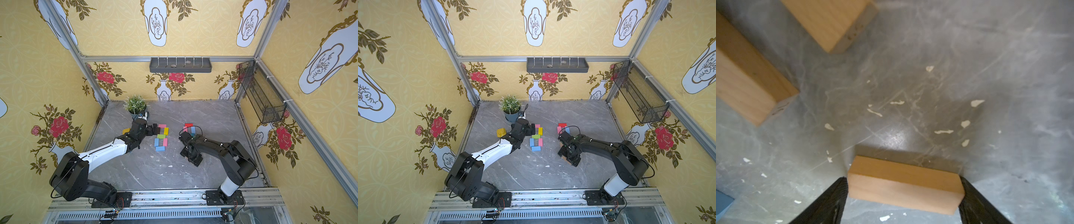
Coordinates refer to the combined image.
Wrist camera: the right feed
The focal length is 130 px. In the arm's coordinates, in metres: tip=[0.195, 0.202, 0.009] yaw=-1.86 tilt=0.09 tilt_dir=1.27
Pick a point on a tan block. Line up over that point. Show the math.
Tan block: at (905, 186)
Spot straight below the gripper: (899, 184)
Error right in the image ≈ 0.004 m
Error up in the image ≈ 0.015 m
Image right, in the arm's axes = (cos(yaw), sin(yaw)) = (cos(-1.86), sin(-1.86)) = (-0.285, -0.958)
Image up, in the arm's axes = (-sin(yaw), cos(yaw)) = (0.958, -0.285)
Move = error right × image right + error up × image up = 0.004 × (-0.285, -0.958) + 0.015 × (0.958, -0.285) = (0.013, -0.008) m
Goal = tip + move = (0.195, 0.202) + (0.013, -0.008) = (0.208, 0.194) m
Length of the move = √(0.013² + (-0.008)²) = 0.015 m
Lined up already (within 0.02 m)? 0.015 < 0.02, so yes
